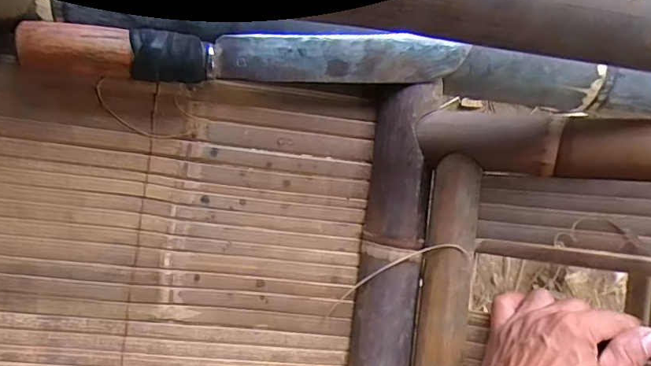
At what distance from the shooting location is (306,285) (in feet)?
1.356

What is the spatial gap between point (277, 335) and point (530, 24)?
29.9 centimetres

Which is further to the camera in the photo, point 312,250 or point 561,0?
point 312,250

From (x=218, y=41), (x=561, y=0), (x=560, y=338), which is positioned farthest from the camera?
(x=218, y=41)

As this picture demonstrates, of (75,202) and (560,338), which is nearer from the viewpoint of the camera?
(560,338)

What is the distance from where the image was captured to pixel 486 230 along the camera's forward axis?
15.82 inches

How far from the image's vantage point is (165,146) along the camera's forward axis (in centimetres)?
39.8

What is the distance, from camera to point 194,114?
0.402m

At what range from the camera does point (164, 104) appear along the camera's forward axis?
15.73 inches

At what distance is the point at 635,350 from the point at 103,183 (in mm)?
408

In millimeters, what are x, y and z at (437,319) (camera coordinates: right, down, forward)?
(91, 111, 401)

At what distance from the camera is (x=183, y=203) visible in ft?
1.317

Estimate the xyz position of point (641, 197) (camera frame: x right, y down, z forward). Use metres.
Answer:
(0.227, 0.010, 0.354)

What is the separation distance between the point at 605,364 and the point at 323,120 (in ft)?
0.898

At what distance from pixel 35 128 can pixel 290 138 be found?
201mm

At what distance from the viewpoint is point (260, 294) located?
1.342ft

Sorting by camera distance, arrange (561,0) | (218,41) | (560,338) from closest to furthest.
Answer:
1. (561,0)
2. (560,338)
3. (218,41)

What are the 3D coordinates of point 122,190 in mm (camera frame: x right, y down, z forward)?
(-162, 6, 396)

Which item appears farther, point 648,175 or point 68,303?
point 68,303

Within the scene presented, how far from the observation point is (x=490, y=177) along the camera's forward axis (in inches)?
15.91

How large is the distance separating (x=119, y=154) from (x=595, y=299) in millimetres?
737

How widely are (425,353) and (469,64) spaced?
244mm

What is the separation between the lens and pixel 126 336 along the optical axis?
1.293 feet
